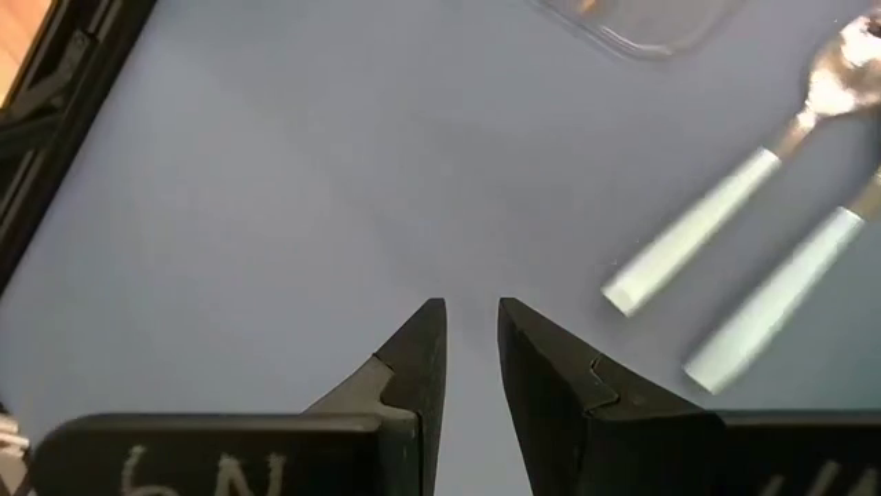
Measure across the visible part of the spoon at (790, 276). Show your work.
Physical size ≈ 1.6 cm
Opposite edges: (779, 266), (808, 292)
Size in the image = √((808 − 779)² + (292 − 266)²) = 39 px
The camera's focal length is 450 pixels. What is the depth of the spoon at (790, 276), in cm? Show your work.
Depth = focal length × physical size ÷ size in the image = 450 × 1.6 ÷ 39 = 18.5 cm
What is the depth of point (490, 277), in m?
0.228
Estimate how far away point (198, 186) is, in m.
0.302
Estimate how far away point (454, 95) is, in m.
0.239
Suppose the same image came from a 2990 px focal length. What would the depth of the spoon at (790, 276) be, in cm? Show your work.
Depth = focal length × physical size ÷ size in the image = 2990 × 1.6 ÷ 39 = 122.7 cm
